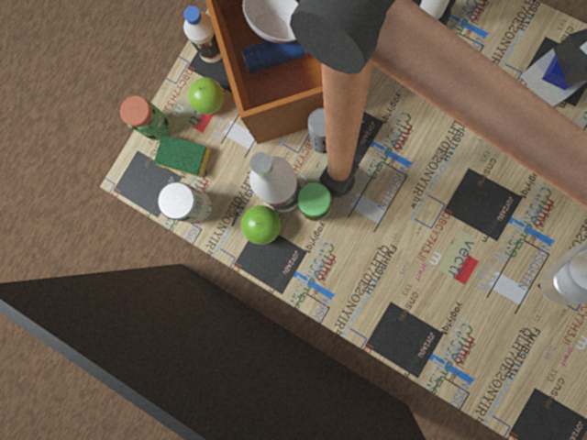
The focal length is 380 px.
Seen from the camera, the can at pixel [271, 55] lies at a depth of 79cm.
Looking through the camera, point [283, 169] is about 60cm away.
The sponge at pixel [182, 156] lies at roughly 80cm from the camera.
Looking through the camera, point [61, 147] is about 178cm away.
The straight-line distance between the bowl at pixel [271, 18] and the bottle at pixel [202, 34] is 15cm.
